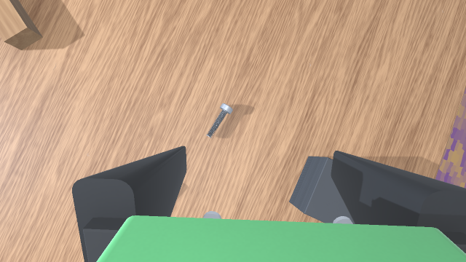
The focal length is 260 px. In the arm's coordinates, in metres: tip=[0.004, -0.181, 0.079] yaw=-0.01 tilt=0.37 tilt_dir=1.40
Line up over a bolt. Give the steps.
Bolt: pixel (220, 118)
Going straight down, the gripper lands at: (239, 155)
Gap right in the image ≈ -0.024 m
Gap up in the image ≈ 0.043 m
Image right, in the arm's axes = (cos(yaw), sin(yaw)) = (cos(-0.01), sin(-0.01)) = (1.000, -0.010)
Image up, in the arm's axes = (-sin(yaw), cos(yaw)) = (0.010, 1.000)
Move = gap right × image right + gap up × image up = -0.024 × (1.000, -0.010) + 0.043 × (0.010, 1.000) = (-0.024, 0.043) m
Target = tip + move = (0.004, -0.181) + (-0.024, 0.043) = (-0.020, -0.138) m
Distance to move = √((-0.024)² + 0.043²) = 0.049 m
Lined up before moving (within 0.02 m)? 0.049 ≥ 0.02, so no
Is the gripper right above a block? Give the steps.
Block: pixel (17, 25)
Going straight down, the gripper lands at: (239, 155)
Gap right in the image ≈ -0.258 m
Gap up in the image ≈ 0.141 m
Image right, in the arm's axes = (cos(yaw), sin(yaw)) = (cos(-0.01), sin(-0.01)) = (1.000, -0.010)
Image up, in the arm's axes = (-sin(yaw), cos(yaw)) = (0.010, 1.000)
Move = gap right × image right + gap up × image up = -0.258 × (1.000, -0.010) + 0.141 × (0.010, 1.000) = (-0.257, 0.144) m
Target = tip + move = (0.004, -0.181) + (-0.257, 0.144) = (-0.253, -0.037) m
Distance to move = √((-0.257)² + 0.144²) = 0.295 m
Lined up (within 0.02 m)? 0.295 ≥ 0.02, so no
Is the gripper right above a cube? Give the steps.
Cube: pixel (319, 191)
Going straight down, the gripper lands at: (239, 155)
Gap right in the image ≈ 0.076 m
Gap up in the image ≈ -0.032 m
Image right, in the arm's axes = (cos(yaw), sin(yaw)) = (cos(-0.01), sin(-0.01)) = (1.000, -0.010)
Image up, in the arm's axes = (-sin(yaw), cos(yaw)) = (0.010, 1.000)
Move = gap right × image right + gap up × image up = 0.076 × (1.000, -0.010) + (-0.032) × (0.010, 1.000) = (0.076, -0.033) m
Target = tip + move = (0.004, -0.181) + (0.076, -0.033) = (0.080, -0.214) m
Distance to move = √(0.076² + (-0.033)²) = 0.083 m
Lined up (within 0.02 m)? 0.083 ≥ 0.02, so no
